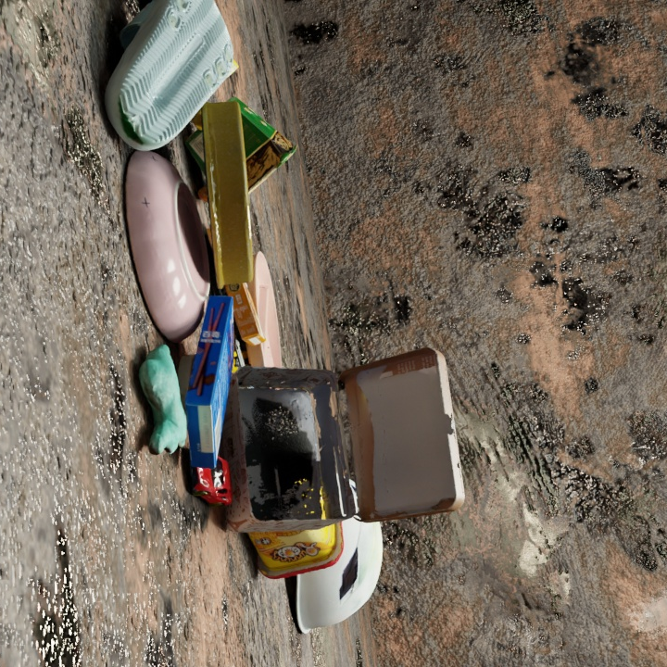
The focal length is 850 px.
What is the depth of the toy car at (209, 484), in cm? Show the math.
Edge pixels: (218, 458), (218, 504)
True size ≈ 4.7 cm
Size in the image = 504 − 458 = 46 px
Depth = focal length × true size ÷ size in the image = 850 × 4.7 ÷ 46 = 86.8 cm
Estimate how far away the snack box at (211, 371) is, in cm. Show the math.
Edge pixels: (222, 296), (195, 467)
True size ≈ 16.8 cm
Size in the image = √((222 − 195)² + (467 − 296)²) = 173 px
Depth = focal length × true size ÷ size in the image = 850 × 16.8 ÷ 173 = 82.5 cm
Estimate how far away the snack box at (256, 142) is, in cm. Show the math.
Edge pixels: (196, 115), (270, 175)
True size ≈ 12.2 cm
Size in the image = √((270 − 196)² + (175 − 115)²) = 95 px
Depth = focal length × true size ÷ size in the image = 850 × 12.2 ÷ 95 = 109.2 cm
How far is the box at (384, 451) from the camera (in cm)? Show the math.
Edge pixels: (233, 448), (459, 448)
True size ≈ 25.1 cm
Size in the image = 459 − 233 = 226 px
Depth = focal length × true size ÷ size in the image = 850 × 25.1 ÷ 226 = 94.4 cm
